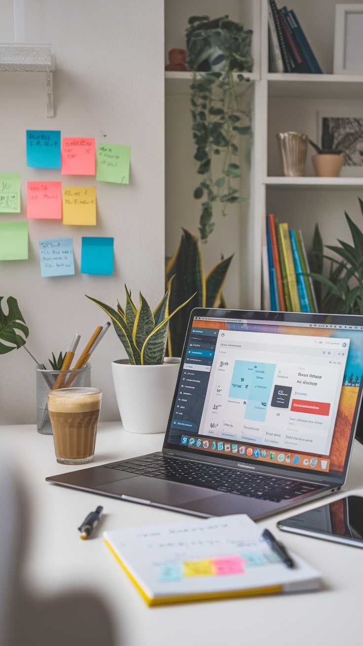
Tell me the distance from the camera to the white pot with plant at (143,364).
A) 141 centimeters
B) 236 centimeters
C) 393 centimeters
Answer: A
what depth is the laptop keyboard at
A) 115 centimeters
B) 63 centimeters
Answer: A
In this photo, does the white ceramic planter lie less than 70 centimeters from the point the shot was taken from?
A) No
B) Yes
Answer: A
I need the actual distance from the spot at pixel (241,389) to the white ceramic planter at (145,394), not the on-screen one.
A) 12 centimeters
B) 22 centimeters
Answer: B
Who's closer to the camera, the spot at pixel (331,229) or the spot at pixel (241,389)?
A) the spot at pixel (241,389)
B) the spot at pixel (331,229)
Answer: A
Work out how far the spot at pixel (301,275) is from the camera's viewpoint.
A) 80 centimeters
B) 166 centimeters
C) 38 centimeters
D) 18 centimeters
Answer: B
